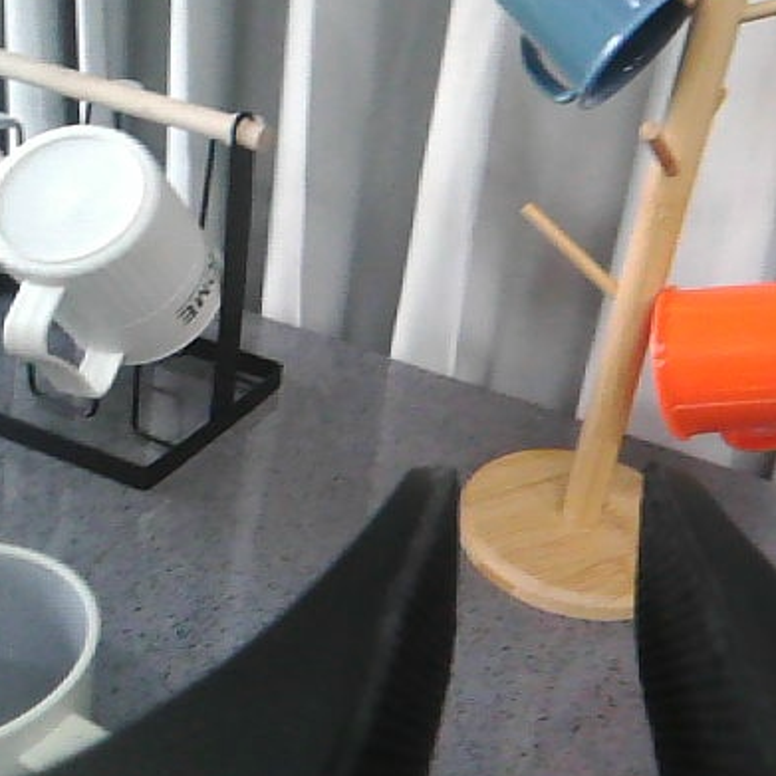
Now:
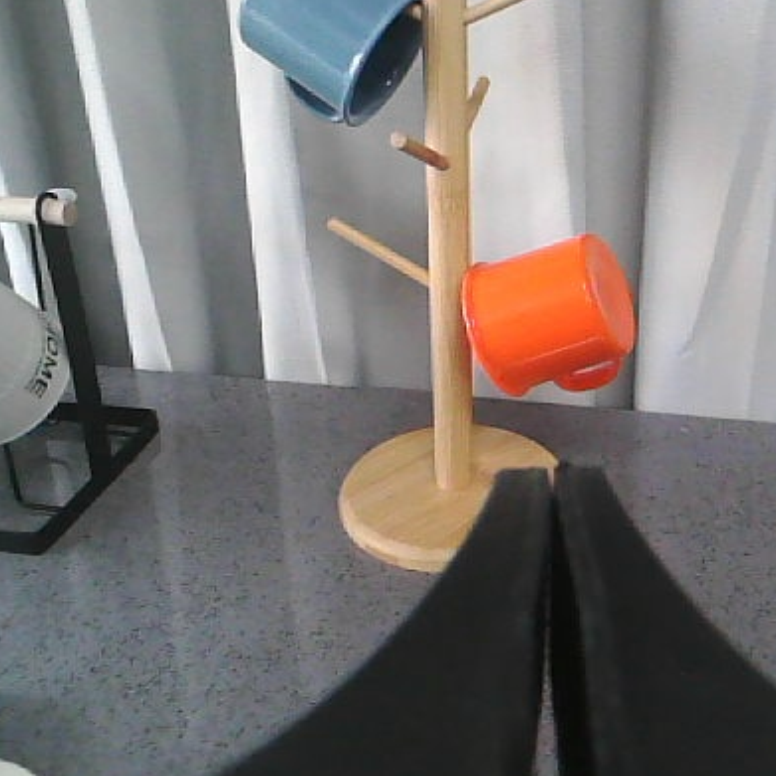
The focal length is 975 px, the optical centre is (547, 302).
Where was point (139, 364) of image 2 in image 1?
[268, 312]
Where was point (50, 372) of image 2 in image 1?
[202, 300]
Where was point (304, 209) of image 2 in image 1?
[482, 188]
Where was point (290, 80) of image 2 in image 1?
[529, 47]
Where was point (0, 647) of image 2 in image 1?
[90, 580]
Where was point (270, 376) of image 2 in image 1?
[397, 355]
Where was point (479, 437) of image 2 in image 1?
[614, 473]
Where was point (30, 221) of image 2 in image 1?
[219, 137]
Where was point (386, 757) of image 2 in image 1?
on the gripper
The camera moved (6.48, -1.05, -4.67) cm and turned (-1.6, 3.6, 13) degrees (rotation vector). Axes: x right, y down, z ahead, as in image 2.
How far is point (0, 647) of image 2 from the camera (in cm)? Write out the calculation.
Same point in image 1: (90, 580)
Lens distortion: small
With the camera's turn undone = (90, 580) rotated by (1.6, -3.6, -13) degrees = (92, 663)
Parallax in x = 92 − 0 = 92 px
Pixels from centre = 92 − 547 = -455 px
Depth = (focal length × move right − pixels from centre × move ahead) / parallax = (975 × 6.48 − (-455) × (-4.67)) / 92 = (6318 − 2124.85) / 92 = 4193.15 / 92 = 45.6 cm
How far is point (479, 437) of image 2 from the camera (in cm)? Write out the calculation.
Same point in image 1: (614, 473)
Lens distortion: small
With the camera's turn undone = (614, 473) rotated by (1.6, -3.6, -13) degrees = (586, 432)
Parallax in x = 586 − 479 = 107 px
Pixels from centre = 586 − 547 = 39 px
Depth = (focal length × move right − pixels from centre × move ahead) / parallax = (975 × 6.48 − 39 × (-4.67)) / 107 = (6318 − (-182.13)) / 107 = 6500.13 / 107 = 60.7 cm
